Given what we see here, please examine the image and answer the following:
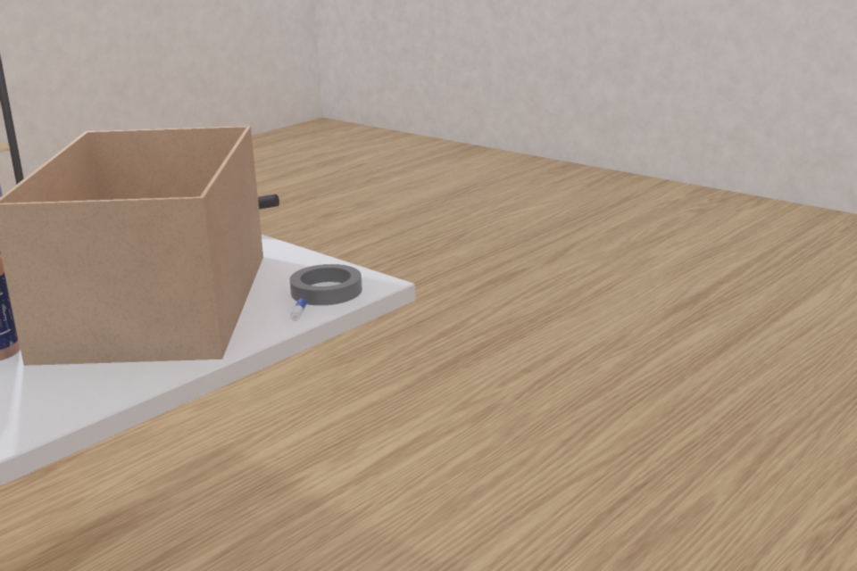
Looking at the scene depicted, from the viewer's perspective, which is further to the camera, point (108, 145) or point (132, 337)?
point (108, 145)

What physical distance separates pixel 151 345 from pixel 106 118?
162.91 inches

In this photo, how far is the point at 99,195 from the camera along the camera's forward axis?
1621 millimetres

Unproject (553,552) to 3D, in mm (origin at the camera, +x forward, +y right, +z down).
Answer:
(2200, 272, 583)

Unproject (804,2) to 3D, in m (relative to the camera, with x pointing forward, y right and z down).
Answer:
(4.117, 1.535, -1.156)

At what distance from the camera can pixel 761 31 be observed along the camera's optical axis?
4.273 m

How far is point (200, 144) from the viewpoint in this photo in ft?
5.220

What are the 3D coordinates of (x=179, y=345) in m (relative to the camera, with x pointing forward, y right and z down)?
(1.309, -0.323, 0.078)

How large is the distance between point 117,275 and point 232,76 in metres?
4.602

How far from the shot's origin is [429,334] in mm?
3263

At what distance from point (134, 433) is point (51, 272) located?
5.108 ft

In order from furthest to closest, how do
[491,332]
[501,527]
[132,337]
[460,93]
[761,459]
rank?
[460,93] → [491,332] → [761,459] → [501,527] → [132,337]

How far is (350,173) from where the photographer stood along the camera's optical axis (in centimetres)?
505.4

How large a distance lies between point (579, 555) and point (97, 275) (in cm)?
132.5

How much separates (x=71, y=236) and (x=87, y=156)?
0.368 m

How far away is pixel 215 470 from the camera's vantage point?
2548 mm

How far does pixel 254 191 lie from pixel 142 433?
1.351 metres

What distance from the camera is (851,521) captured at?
7.451ft

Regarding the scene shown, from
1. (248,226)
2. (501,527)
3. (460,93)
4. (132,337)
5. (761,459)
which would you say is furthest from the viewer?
(460,93)

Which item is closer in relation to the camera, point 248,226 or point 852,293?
point 248,226

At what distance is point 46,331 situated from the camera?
1.299 m

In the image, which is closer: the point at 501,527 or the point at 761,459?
the point at 501,527

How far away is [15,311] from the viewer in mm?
1289
